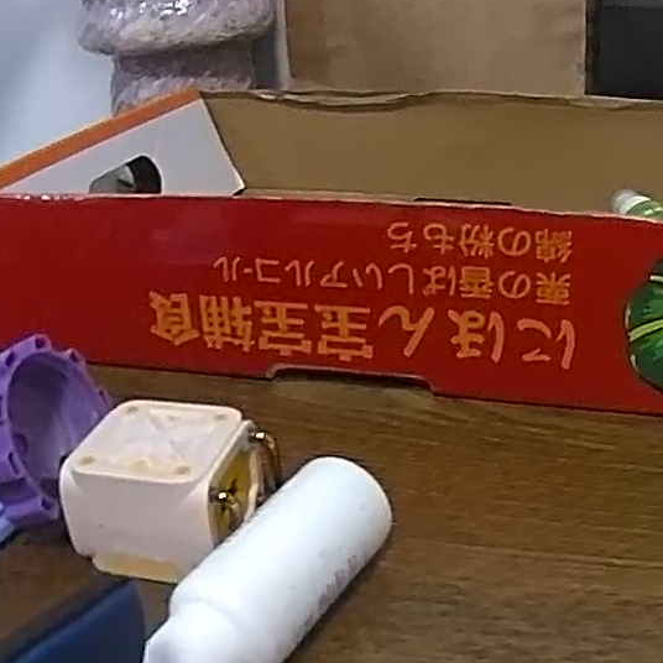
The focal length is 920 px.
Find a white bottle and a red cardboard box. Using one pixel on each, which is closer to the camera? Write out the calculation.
White bottle: at (256, 596), depth ~ 19.2 cm
Red cardboard box: at (448, 244), depth ~ 29.4 cm
Compare the depths: 19.2 < 29.4
Answer: white bottle
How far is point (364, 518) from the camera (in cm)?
22.3
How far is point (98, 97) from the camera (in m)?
0.696
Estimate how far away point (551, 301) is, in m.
0.297
